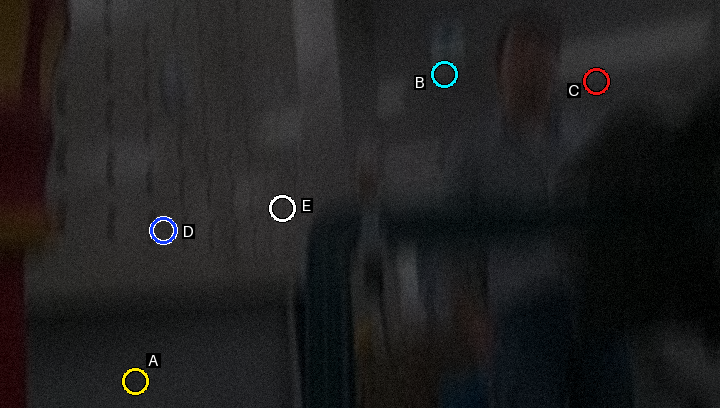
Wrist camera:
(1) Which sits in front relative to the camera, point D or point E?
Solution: Point D.
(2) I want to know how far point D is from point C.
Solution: 3.43 meters.
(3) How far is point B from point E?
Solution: 2.95 meters.
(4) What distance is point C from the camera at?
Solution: 3.16 meters.
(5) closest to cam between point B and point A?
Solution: Point A.
